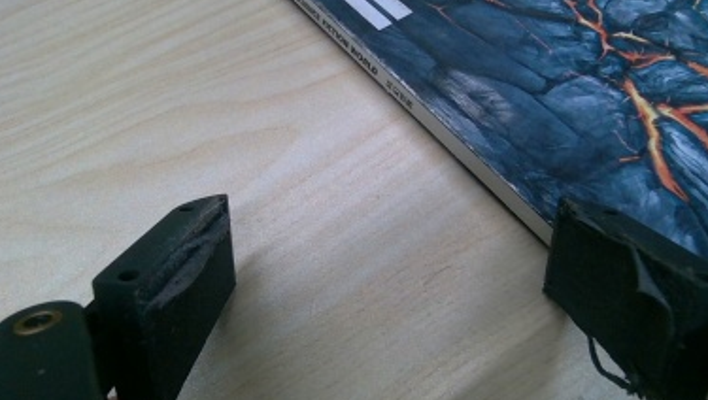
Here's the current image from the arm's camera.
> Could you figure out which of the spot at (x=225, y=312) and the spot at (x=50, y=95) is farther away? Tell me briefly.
My answer is the spot at (x=50, y=95).
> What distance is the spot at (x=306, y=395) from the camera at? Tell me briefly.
About 9 cm from the camera.
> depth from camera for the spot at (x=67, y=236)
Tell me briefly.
The spot at (x=67, y=236) sits about 11 cm away.
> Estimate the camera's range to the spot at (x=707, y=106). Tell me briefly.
Roughly 12 cm from the viewpoint.
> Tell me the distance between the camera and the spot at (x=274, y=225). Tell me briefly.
It's 11 cm away.
